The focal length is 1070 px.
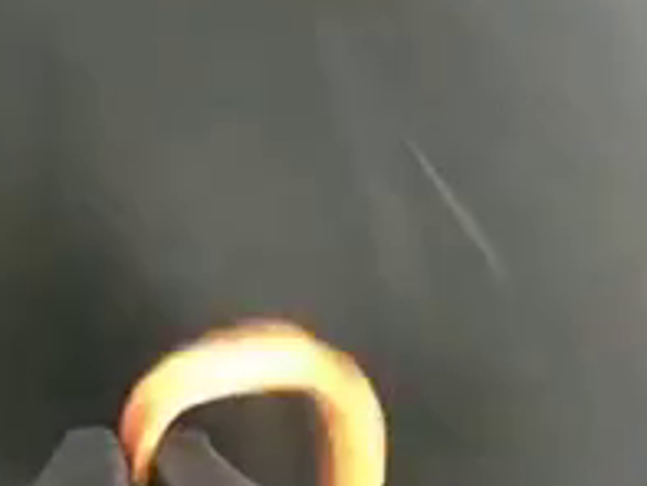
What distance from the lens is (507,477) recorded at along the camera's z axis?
143 millimetres

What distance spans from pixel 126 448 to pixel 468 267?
5.9cm

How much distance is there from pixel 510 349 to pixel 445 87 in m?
0.034

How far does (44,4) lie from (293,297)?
0.048m

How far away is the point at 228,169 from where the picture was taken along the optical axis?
13.5cm

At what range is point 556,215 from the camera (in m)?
0.146

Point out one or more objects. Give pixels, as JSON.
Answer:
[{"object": "thin orange rubber band", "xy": [267, 375]}]

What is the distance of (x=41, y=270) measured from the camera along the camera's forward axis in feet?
0.421

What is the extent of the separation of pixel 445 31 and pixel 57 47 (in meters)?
0.048

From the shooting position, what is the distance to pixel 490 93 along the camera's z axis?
0.144 meters

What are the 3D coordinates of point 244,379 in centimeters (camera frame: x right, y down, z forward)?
(-1.0, 1.6, 13.0)

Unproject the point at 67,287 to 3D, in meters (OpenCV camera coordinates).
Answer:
(-0.031, 0.005, 0.129)

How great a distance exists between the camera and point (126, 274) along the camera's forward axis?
0.430 feet

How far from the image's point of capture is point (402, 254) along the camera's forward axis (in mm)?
140

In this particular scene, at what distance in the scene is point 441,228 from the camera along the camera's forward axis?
14.2 cm
